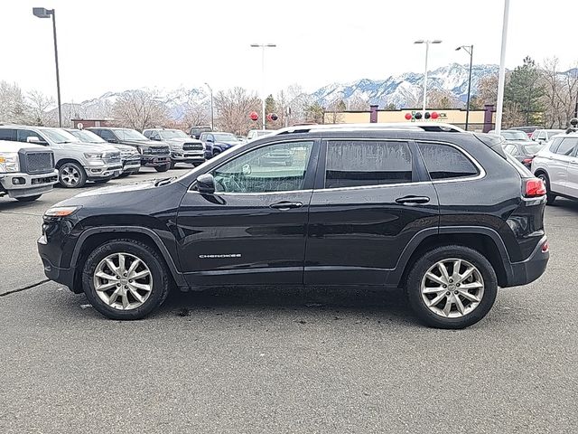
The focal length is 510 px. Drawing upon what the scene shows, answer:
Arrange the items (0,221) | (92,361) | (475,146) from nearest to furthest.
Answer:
(92,361), (475,146), (0,221)

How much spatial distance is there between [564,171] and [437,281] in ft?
26.7

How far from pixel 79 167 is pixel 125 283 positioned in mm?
11585

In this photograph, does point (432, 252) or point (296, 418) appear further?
point (432, 252)

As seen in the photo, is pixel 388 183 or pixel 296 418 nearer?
pixel 296 418

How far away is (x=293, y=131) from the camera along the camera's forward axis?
4734mm

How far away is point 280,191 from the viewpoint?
14.9 ft

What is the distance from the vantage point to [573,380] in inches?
142

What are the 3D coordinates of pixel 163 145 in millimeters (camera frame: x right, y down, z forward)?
(-5000, -2870, 20578)

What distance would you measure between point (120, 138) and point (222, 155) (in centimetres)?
1732

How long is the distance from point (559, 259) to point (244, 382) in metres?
5.31

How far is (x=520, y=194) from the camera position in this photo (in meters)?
4.43

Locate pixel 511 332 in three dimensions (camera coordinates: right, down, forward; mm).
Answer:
(1932, 1000, 4469)

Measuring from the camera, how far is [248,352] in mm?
4055

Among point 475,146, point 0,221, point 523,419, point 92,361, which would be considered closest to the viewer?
point 523,419

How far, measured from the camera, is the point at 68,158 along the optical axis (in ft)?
49.5

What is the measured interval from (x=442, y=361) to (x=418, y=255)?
1004mm

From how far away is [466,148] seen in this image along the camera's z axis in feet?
15.0

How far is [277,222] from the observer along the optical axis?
176 inches

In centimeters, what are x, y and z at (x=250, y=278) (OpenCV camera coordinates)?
(-34, 55, 461)

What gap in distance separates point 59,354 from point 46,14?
22710mm

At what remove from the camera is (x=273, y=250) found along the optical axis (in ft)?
14.9
